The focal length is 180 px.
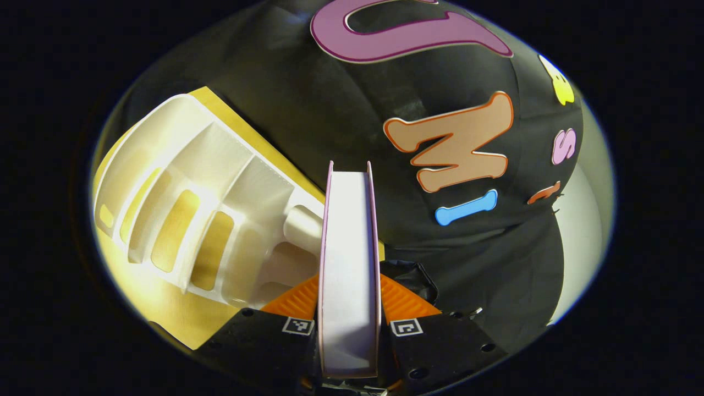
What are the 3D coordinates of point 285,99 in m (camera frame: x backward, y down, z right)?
(-0.305, -0.254, -0.144)

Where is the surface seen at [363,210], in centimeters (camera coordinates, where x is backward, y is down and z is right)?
(-13.3, 0.8, 0.9)

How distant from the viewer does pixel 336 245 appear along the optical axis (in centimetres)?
11.6

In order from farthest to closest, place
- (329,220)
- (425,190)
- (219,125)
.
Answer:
(425,190), (219,125), (329,220)

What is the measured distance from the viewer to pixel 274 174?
0.235 meters

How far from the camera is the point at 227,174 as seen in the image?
0.232 metres

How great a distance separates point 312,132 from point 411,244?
0.792 m

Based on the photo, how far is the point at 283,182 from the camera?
24.9cm

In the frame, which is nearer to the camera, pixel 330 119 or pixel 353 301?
pixel 353 301

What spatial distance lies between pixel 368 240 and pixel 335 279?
0.125ft

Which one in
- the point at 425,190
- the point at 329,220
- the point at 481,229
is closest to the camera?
the point at 329,220

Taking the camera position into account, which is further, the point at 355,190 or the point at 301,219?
the point at 301,219

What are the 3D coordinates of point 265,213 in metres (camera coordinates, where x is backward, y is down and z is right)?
(-0.273, 0.022, -0.146)

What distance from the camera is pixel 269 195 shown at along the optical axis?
0.264m

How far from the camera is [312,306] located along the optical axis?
0.087 meters

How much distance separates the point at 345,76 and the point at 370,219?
305mm

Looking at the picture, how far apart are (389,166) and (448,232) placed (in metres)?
0.568

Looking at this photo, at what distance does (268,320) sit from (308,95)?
1.303ft

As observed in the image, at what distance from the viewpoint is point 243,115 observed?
14.10 inches

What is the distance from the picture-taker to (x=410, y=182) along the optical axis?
491 millimetres

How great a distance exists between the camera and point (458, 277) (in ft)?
2.826

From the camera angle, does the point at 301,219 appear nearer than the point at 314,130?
Yes

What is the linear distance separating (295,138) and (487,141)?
489mm
